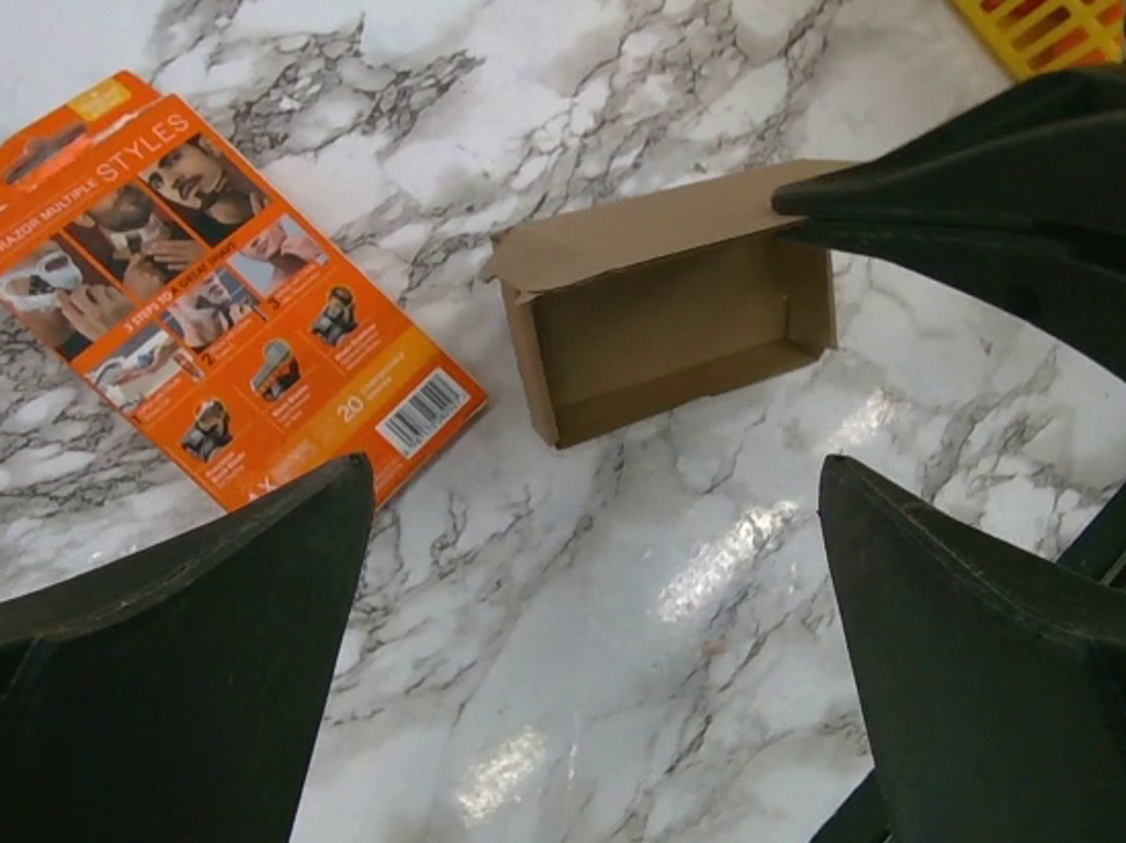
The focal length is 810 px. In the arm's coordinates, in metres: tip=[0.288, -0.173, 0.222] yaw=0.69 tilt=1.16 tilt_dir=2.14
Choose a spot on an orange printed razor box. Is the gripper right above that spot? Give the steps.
Orange printed razor box: at (122, 228)
Going straight down, the gripper lands at: (482, 540)
Error right in the image ≈ -0.144 m
Error up in the image ≈ 0.110 m
Image right, in the arm's axes = (cos(yaw), sin(yaw)) = (cos(0.69), sin(0.69)) = (0.771, 0.637)
Image up, in the arm's axes = (-sin(yaw), cos(yaw)) = (-0.637, 0.771)
Move = error right · image right + error up · image up = -0.144 · (0.771, 0.637) + 0.110 · (-0.637, 0.771) = (-0.181, -0.007) m
New position = tip + move = (0.288, -0.173) + (-0.181, -0.007) = (0.107, -0.180) m
Distance to move = √((-0.181)² + (-0.007)²) = 0.181 m
Lined up (within 0.02 m)? 0.181 ≥ 0.02, so no
